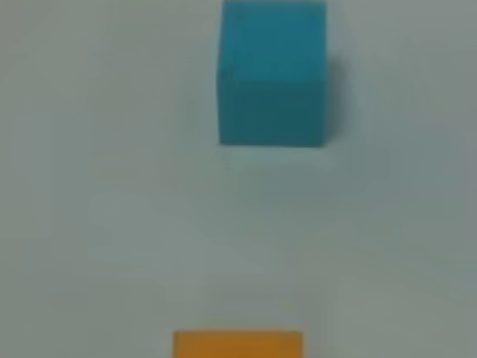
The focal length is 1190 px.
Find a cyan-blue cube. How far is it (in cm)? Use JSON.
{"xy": [273, 48], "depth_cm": 39.3}
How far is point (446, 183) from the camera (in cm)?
40.6
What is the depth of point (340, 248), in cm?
38.9
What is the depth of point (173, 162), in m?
0.409
